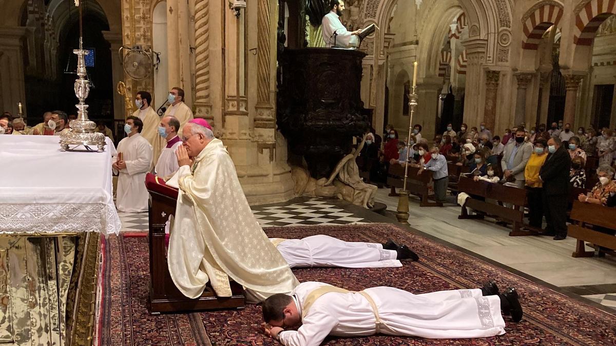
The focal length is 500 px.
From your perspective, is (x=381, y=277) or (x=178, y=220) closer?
(x=178, y=220)

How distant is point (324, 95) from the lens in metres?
8.75

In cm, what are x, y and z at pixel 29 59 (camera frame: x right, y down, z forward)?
(-870, -354, 1551)

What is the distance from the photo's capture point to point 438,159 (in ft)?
32.7

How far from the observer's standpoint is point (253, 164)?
8.61m

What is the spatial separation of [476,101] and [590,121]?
19.9 ft

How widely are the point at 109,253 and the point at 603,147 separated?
12.5m

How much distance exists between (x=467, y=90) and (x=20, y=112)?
540 inches

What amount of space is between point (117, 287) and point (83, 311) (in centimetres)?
233

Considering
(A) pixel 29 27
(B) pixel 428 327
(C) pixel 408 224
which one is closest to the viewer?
(B) pixel 428 327

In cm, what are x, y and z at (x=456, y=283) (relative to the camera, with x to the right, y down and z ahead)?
(139, 103, 464)

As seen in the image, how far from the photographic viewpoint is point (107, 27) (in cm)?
2053

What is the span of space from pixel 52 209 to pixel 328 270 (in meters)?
2.99

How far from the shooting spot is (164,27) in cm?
959

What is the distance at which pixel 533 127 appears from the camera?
52.2 feet

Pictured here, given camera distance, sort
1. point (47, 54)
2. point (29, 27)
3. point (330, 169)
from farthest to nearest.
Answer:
point (47, 54)
point (29, 27)
point (330, 169)

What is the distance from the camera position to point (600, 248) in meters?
6.55

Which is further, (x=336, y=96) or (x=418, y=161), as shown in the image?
(x=418, y=161)

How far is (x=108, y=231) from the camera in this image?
7.99 feet

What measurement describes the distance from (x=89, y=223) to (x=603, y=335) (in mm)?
3610

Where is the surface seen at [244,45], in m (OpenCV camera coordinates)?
(-1.07, -2.13, 8.30)

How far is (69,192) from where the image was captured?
7.79ft

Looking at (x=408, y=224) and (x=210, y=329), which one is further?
(x=408, y=224)
